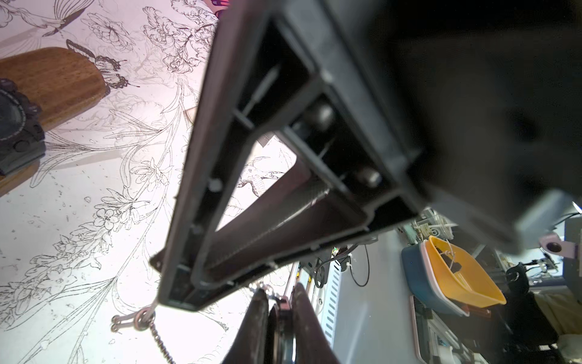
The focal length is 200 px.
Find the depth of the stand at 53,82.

About 170 millimeters from the camera.

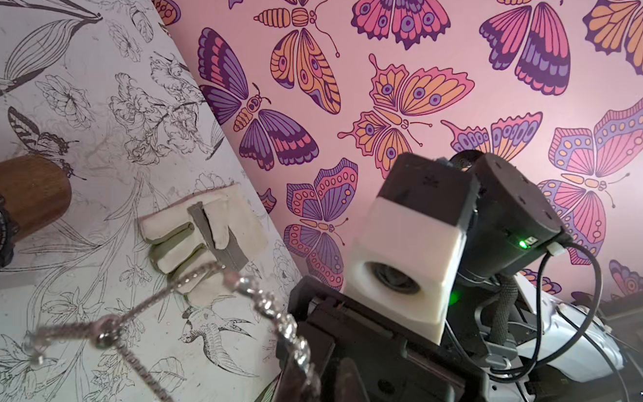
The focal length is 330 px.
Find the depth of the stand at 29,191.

About 233 millimeters from the camera.

